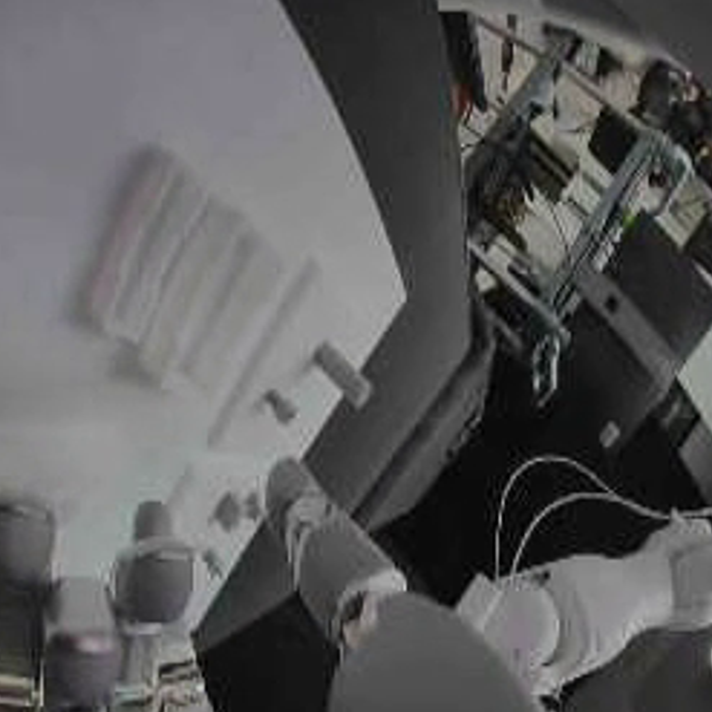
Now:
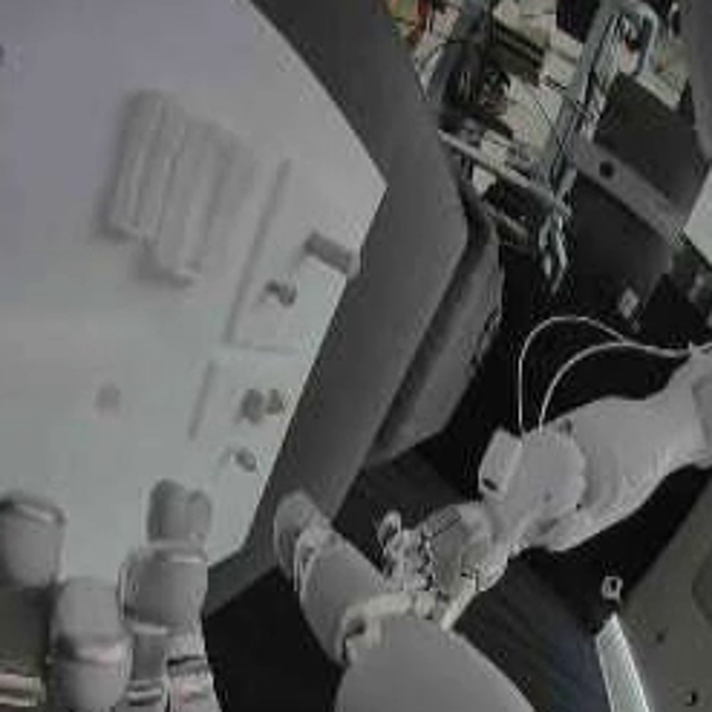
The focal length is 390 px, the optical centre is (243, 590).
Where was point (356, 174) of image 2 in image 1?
[380, 285]
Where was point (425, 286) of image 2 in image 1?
[420, 393]
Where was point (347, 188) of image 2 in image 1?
[368, 300]
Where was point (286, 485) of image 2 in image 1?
[249, 575]
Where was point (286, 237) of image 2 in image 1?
[295, 346]
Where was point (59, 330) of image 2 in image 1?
[9, 431]
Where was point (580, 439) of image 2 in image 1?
[555, 593]
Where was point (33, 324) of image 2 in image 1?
out of view
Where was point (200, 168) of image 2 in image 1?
[211, 259]
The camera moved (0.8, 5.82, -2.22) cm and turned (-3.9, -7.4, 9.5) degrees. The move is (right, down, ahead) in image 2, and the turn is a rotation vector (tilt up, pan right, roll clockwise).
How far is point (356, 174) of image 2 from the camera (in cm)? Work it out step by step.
Match in image 1: (380, 285)
Lens distortion: too large to triangulate
Depth by eye ≈ 24.8 cm
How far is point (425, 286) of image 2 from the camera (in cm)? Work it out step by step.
Match in image 1: (420, 393)
Lens distortion: too large to triangulate
Depth by eye ≈ 52.2 cm
